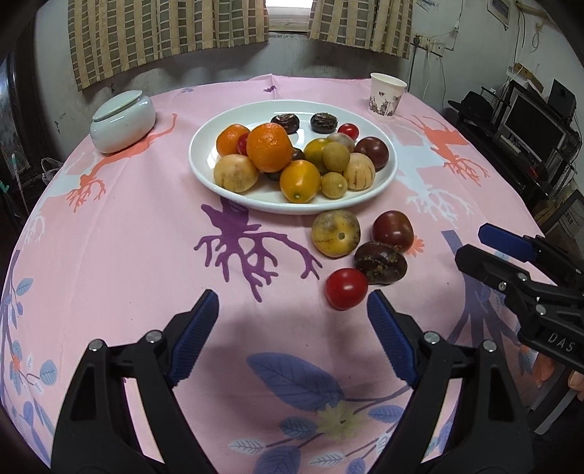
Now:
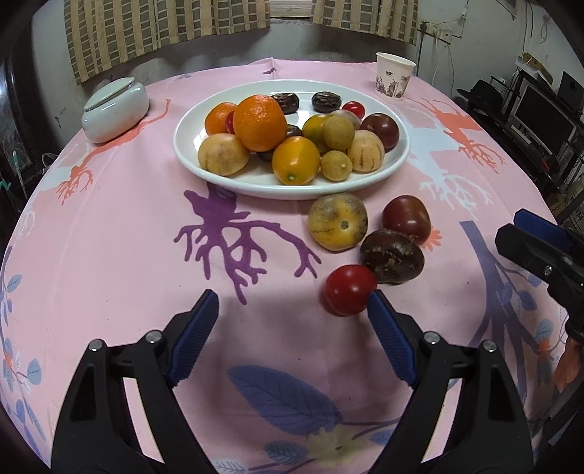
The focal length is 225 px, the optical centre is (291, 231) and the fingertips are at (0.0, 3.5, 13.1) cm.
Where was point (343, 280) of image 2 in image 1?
[340, 281]
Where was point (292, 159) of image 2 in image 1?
[297, 180]
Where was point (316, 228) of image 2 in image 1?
[318, 238]
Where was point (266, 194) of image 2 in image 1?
[275, 210]
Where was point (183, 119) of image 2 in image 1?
[194, 137]
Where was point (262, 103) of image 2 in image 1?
[273, 132]
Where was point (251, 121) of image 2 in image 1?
[264, 148]
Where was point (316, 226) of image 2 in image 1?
[319, 237]
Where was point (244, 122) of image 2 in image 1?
[258, 148]
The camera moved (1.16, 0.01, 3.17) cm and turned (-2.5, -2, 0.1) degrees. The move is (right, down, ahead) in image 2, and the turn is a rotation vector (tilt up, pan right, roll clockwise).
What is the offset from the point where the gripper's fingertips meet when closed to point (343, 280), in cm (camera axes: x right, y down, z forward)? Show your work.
Match in image 1: (340, 281)
Lens distortion: small
Without the rotation = (340, 281) rotated by (2.5, 2, -0.1) degrees = (348, 271)
Disparity in y = 271 - 280 = -9 px, too small to triangulate
Depth by eye ~ 12.2 cm
Right of the camera ~ 2.9 cm
Down from the camera ~ 2.8 cm
Offset = (right, down, depth) - fingertips = (2.9, 2.8, 12.2) - (0.0, 3.5, 13.1) = (2.9, -0.7, -0.9) cm
Would closing now pinch that exact spot? maybe
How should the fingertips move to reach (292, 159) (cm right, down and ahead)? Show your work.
Match in image 1: (297, 180)
Lens distortion: small
Without the rotation = (297, 180) rotated by (2.5, 2, -0.1) degrees = (305, 169)
Disparity in x = 305 - 292 = 13 px
Pixels from centre = 305 - 291 = 14 px
Depth = (focal length * move right - pixels from centre * move ahead) / disparity = (225 * 1.16 - 14 * 3.17) / 13 = (261 - 44.38) / 13 = 216.62 / 13 = 16.7 cm
Right of the camera ~ 0.0 cm
Down from the camera ~ -5.5 cm
Offset = (right, down, depth) - fingertips = (0.0, -5.5, 16.7) - (0.0, 3.5, 13.1) = (0.0, -9.0, 3.6) cm
Would closing now pinch that exact spot? no
